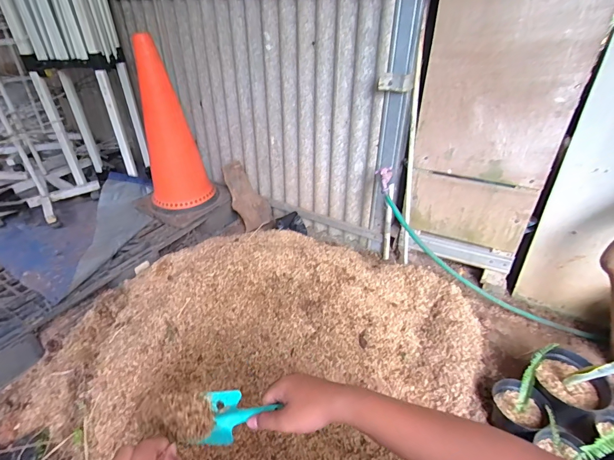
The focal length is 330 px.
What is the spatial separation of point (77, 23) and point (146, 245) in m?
0.813

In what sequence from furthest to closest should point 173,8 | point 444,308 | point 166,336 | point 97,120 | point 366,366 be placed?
point 97,120 > point 173,8 > point 444,308 > point 366,366 > point 166,336

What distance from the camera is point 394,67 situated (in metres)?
1.001

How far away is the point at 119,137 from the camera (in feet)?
4.584

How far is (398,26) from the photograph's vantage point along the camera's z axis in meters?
0.955

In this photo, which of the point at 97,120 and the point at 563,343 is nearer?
the point at 563,343

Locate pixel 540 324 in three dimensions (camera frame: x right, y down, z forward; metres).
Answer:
(0.770, 0.313, 1.107)

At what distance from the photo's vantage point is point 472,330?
1.024 metres

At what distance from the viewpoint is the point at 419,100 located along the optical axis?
1032 millimetres

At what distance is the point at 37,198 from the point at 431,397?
5.339 ft

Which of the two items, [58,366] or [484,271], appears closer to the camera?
[58,366]

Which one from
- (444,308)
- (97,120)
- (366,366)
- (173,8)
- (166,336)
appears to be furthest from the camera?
(97,120)

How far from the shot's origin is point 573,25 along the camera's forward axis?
0.799 meters

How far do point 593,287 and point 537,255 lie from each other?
6.62 inches

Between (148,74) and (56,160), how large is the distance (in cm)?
107.8

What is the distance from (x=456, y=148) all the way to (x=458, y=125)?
0.234 ft

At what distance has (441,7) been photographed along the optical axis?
90.7 cm

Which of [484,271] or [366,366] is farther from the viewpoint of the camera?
[484,271]

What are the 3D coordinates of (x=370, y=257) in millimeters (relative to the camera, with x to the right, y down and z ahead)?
(253, 107, 1321)

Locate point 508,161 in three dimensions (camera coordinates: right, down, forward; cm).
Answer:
(60.1, -20.3, 99.6)

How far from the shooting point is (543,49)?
0.836m

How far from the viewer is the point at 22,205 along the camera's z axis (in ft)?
4.353

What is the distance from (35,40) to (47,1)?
149 millimetres
